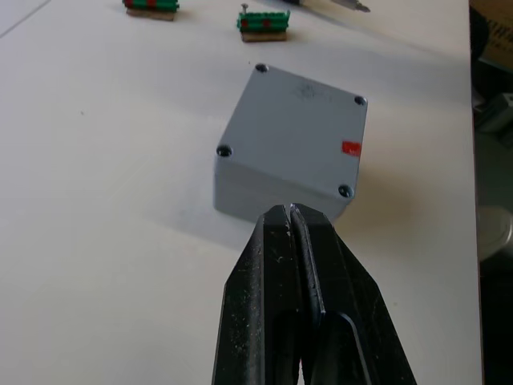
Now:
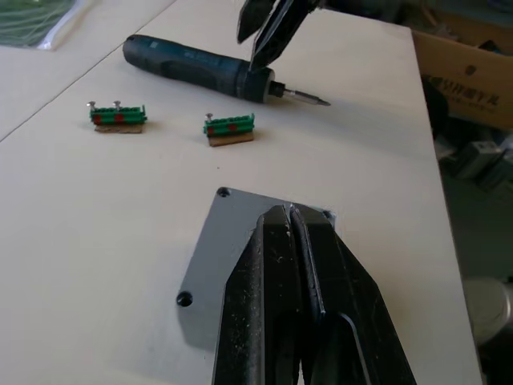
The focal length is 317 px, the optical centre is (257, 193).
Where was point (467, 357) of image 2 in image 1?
[469, 250]
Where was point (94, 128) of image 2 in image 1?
[126, 11]
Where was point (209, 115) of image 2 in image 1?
[245, 5]
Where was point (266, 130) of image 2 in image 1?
[300, 32]
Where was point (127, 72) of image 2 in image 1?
out of view
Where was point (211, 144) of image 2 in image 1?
[243, 39]
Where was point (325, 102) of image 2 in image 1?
[365, 7]
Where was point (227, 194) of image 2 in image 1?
[264, 70]
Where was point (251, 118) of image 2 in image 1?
[286, 15]
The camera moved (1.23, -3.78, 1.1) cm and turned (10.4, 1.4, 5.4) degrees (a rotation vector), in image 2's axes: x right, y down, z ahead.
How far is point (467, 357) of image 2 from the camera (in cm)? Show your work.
In image 1: (469, 250)
Lens distortion: small
Corrected for the turn = (469, 250) rotated by (-10.4, -1.4, -5.4) degrees = (474, 290)
Parallax in y = 290 − 357 = -67 px
Pixels from centre = 290 − 193 = 97 px
Depth = (focal length × move down − pixels from centre × move ahead) / parallax = (317 × (-3.78) − 97 × 1.1) / (-67) = (-1198.26 − 106.7) / (-67) = -1304.96 / (-67) = 19.5 cm
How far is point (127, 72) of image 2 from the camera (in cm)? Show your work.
In image 1: out of view, so can't triangulate
Depth by eye ≈ 34.5 cm
